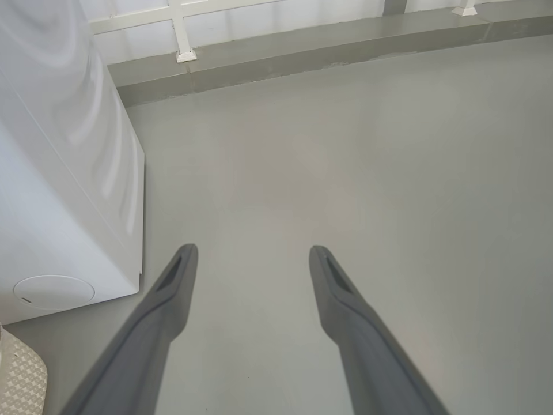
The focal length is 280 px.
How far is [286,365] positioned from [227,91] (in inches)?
36.03

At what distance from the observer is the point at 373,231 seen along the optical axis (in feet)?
1.851

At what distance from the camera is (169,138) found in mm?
827

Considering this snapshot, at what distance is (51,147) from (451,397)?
57.0cm

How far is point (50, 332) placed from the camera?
41.0cm

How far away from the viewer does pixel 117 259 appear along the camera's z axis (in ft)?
1.291

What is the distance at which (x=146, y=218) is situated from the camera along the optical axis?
60.2 cm

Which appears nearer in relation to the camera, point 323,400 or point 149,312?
point 149,312

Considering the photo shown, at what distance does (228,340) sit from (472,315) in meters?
0.371

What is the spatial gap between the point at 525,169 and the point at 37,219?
0.916 meters

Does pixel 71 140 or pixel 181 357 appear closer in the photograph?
pixel 71 140

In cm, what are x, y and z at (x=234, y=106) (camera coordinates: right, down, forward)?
(-14.3, -32.9, 94.0)

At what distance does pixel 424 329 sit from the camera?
0.427 meters

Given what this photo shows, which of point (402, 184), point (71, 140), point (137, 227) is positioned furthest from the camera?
point (402, 184)

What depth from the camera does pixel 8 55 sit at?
0.813 feet

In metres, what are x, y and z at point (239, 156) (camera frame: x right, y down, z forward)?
(-0.100, -0.133, 0.749)

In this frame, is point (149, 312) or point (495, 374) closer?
point (149, 312)

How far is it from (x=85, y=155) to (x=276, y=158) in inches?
17.89

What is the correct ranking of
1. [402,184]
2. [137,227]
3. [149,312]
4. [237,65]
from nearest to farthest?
[149,312]
[137,227]
[402,184]
[237,65]

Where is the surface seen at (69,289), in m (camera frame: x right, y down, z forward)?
(-0.314, 0.123, 0.385)

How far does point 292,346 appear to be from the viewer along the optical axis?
410 mm

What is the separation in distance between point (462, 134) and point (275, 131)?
481mm

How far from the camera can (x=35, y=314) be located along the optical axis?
0.402 meters
